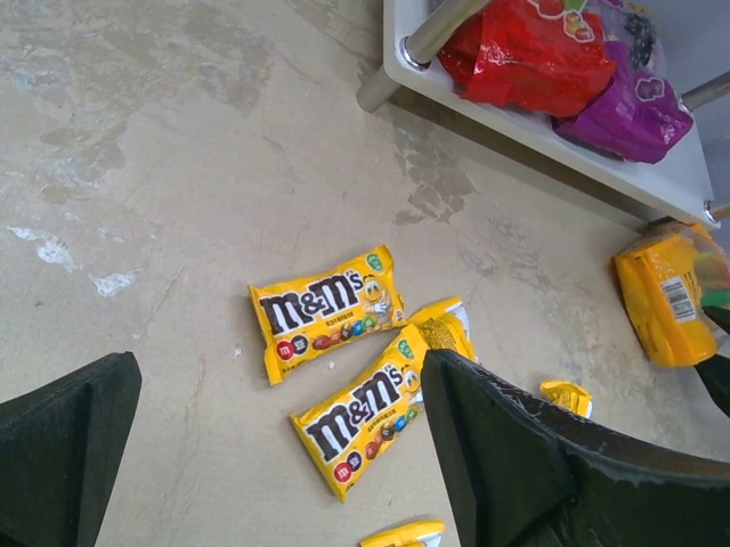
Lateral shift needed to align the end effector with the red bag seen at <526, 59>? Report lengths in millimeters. 168 millimeters to the right.
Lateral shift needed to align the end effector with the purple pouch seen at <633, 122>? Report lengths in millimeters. 300 millimeters to the right.
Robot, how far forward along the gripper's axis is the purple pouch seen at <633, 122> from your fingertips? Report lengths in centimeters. I'd say 31.4 centimeters.
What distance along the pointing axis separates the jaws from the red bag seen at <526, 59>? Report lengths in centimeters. 27.7 centimeters more.
